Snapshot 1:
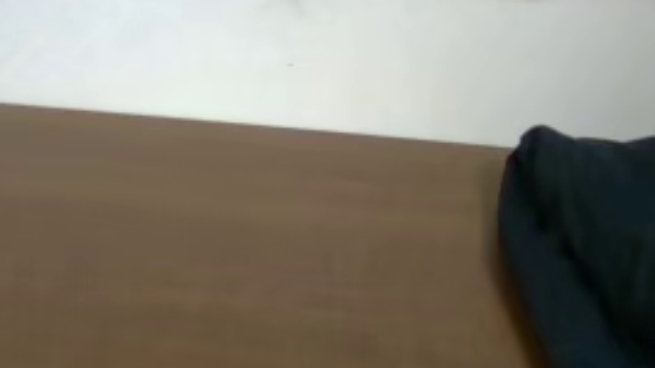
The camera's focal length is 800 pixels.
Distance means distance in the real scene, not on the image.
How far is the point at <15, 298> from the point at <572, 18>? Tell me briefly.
They're about 415 mm apart.
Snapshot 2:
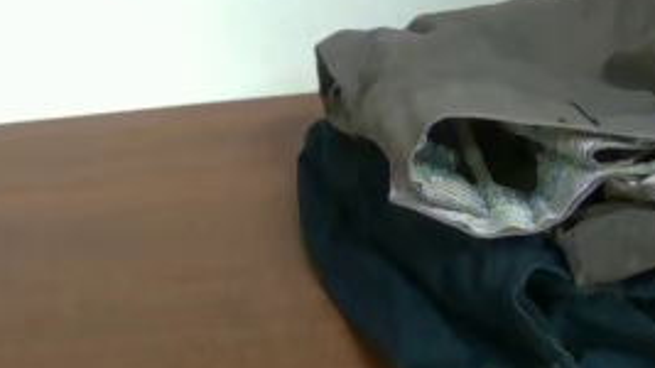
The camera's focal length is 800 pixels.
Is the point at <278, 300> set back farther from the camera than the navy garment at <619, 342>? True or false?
true
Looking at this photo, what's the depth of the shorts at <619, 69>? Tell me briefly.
406 mm or so.
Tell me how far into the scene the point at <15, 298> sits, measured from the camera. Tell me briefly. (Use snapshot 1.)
I'd say 408 mm.
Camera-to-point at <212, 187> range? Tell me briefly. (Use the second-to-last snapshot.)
535 mm.
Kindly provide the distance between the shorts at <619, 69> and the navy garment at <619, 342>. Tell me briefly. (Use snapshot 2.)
Roughly 146 mm.
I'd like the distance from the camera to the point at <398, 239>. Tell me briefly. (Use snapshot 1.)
488 mm, roughly.
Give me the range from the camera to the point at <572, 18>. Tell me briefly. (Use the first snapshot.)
It's about 576 mm away.
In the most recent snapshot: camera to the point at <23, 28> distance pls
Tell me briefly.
It's about 582 mm away.
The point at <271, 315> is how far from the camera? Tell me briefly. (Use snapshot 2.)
Close to 390 mm.
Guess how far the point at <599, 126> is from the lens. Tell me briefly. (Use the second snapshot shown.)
Close to 312 mm.
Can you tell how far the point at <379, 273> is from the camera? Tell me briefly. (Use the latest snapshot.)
376 mm or so.
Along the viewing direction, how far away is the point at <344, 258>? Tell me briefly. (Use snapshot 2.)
I'd estimate 401 mm.
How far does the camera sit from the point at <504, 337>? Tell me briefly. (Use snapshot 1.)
Maybe 404 mm.
